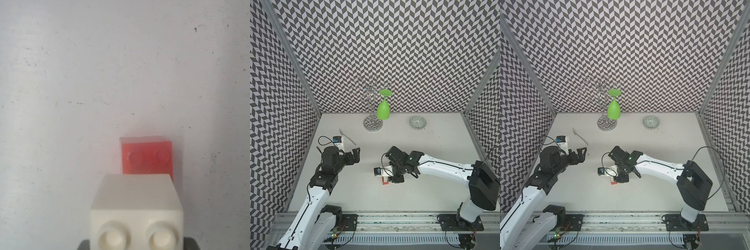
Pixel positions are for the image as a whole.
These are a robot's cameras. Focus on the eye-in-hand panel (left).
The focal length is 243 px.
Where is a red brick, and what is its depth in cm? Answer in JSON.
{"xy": [147, 159], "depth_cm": 15.5}
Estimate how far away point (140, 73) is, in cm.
18.3
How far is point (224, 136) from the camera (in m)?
0.187
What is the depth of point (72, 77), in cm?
17.8
